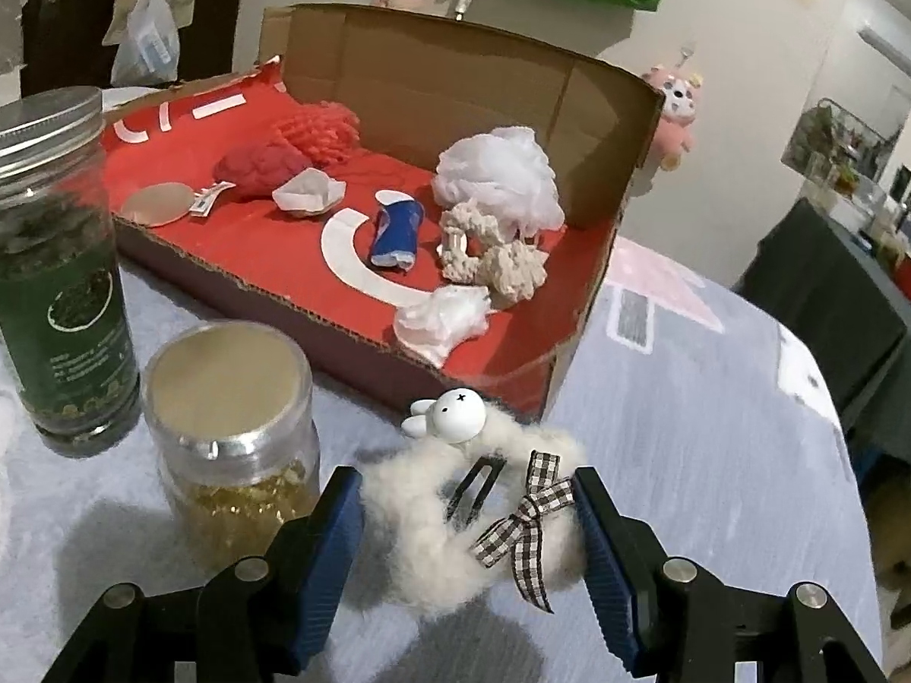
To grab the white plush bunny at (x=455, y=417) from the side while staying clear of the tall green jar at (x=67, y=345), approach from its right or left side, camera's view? right
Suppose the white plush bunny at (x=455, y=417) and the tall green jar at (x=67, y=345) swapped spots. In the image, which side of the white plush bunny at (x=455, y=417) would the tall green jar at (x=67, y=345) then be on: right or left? right
